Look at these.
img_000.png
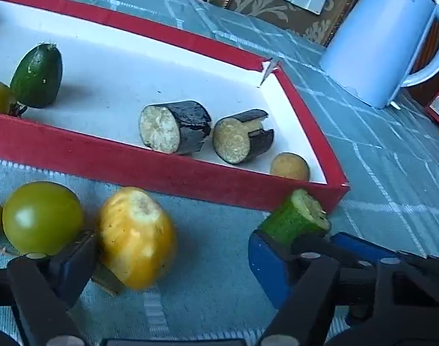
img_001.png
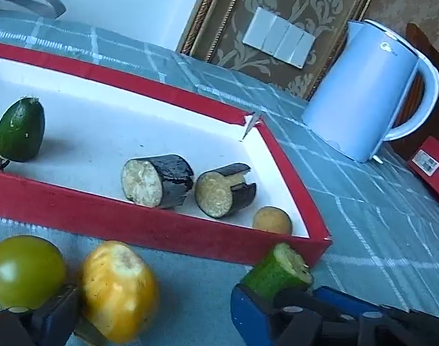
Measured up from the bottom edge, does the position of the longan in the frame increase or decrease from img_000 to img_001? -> Decrease.
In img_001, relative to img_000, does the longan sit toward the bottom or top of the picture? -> Bottom.
